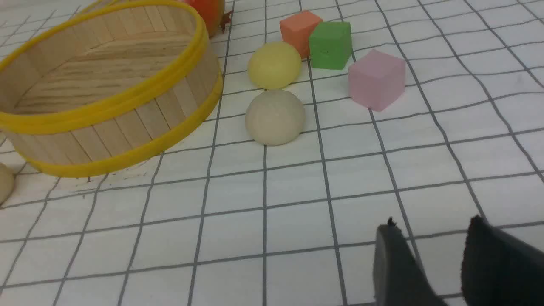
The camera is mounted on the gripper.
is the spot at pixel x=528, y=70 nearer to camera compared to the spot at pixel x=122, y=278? no
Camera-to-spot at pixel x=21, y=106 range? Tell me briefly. It's about 15.6 inches away.
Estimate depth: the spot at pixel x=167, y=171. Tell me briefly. Approximately 13.0 inches.
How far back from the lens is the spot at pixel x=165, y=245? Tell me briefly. The depth is 10.8 inches.
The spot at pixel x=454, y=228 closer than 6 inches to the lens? no
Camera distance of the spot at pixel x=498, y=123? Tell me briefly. Looks like 11.8 inches.
